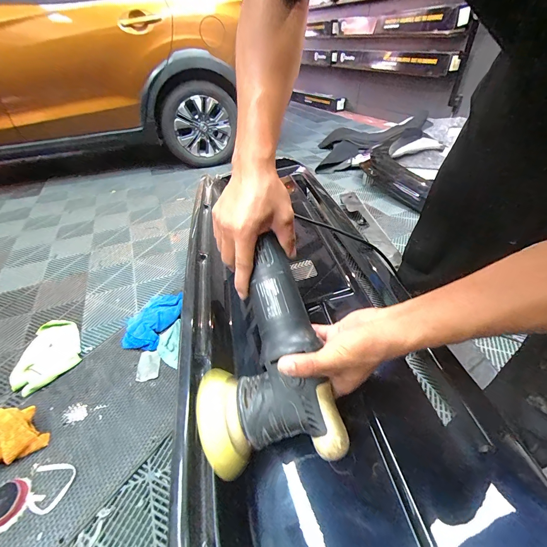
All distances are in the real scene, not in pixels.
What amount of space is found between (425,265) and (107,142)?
209.6 cm

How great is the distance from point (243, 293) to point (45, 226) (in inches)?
68.50

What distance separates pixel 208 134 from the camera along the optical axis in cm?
213.4

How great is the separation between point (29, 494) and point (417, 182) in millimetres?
2183

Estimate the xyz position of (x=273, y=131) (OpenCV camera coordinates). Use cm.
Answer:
(0.0, -17.0, 34.8)

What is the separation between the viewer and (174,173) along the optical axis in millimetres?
2155

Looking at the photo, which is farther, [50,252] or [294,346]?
[50,252]

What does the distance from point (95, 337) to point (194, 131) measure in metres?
1.621

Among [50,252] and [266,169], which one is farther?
[50,252]

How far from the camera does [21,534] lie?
0.616 meters

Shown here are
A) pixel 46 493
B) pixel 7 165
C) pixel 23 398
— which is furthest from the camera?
pixel 7 165

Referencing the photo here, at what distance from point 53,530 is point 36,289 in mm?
931

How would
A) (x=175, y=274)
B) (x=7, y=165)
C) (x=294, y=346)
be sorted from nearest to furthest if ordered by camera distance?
(x=294, y=346) < (x=175, y=274) < (x=7, y=165)

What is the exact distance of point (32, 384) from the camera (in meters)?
0.870

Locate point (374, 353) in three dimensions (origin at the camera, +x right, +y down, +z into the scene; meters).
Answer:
(0.102, 0.081, 0.294)

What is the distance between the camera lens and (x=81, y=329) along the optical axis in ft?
3.464

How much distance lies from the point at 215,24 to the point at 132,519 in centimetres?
247.3

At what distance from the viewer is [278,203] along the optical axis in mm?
346

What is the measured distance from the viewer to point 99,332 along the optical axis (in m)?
1.039

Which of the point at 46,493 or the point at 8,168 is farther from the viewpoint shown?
the point at 8,168

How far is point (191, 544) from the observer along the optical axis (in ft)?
0.869

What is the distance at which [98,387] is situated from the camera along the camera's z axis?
0.875 m

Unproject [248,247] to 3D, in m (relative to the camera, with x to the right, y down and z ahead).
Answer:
(-0.029, -0.030, 0.338)
